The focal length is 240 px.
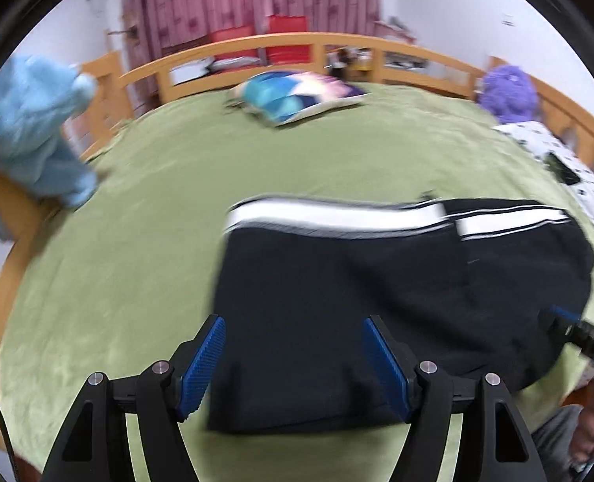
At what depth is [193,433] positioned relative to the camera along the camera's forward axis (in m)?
0.14

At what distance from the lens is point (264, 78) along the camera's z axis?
1.960 feet

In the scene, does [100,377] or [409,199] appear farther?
[409,199]

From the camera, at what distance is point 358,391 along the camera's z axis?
14.4 cm

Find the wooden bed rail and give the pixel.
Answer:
(337,42)

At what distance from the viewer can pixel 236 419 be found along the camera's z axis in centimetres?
13.6

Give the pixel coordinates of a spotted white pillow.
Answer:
(539, 138)

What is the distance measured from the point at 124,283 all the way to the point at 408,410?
333 millimetres

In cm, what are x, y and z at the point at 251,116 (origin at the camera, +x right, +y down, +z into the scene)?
(-12.8, -36.5, 63.1)

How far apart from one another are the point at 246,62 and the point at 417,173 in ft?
5.42

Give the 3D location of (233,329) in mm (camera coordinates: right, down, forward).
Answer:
(-52, 71, 182)

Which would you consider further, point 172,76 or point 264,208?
point 172,76

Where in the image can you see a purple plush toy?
(508, 93)

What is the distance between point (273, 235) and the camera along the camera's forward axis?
0.821ft

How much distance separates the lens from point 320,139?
49.4 cm

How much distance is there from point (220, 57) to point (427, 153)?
1.92m

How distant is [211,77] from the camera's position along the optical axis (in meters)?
0.80

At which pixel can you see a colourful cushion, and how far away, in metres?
(293, 95), 0.535 metres

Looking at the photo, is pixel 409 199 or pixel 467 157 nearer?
pixel 409 199

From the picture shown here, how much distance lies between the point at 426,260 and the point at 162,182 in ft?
1.51

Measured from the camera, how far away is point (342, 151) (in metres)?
0.46
